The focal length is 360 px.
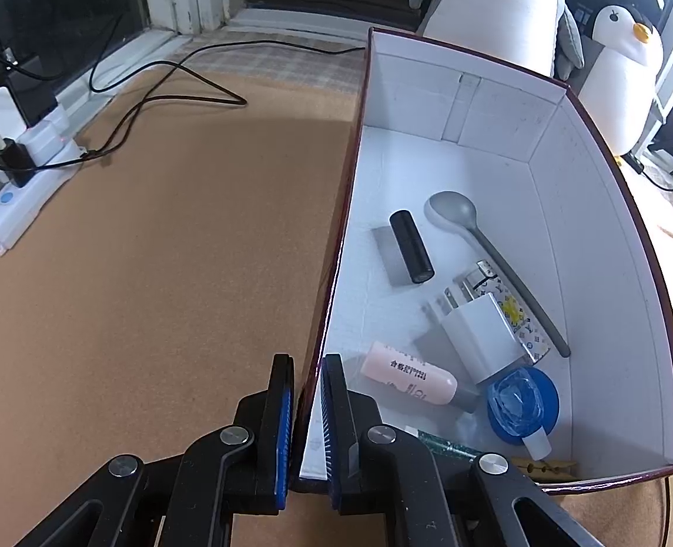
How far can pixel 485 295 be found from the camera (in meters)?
0.220

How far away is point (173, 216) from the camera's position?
25.8cm

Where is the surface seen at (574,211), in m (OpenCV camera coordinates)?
(0.197, -0.050, 0.248)

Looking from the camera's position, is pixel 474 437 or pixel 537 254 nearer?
pixel 474 437

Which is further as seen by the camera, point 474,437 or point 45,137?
point 45,137

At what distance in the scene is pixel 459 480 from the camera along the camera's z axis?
70 millimetres

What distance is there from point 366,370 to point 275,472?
12.8cm

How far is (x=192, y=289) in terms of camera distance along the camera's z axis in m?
0.228

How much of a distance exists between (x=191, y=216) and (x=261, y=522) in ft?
0.714

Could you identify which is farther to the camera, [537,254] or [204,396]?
[537,254]

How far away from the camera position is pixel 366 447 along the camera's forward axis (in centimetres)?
7.7

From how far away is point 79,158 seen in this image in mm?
275

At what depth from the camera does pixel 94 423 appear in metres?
0.172

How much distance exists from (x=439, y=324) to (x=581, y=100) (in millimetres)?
369

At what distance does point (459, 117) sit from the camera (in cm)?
31.2

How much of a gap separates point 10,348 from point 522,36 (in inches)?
21.75

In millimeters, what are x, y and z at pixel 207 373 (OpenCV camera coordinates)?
(-77, 60, 201)
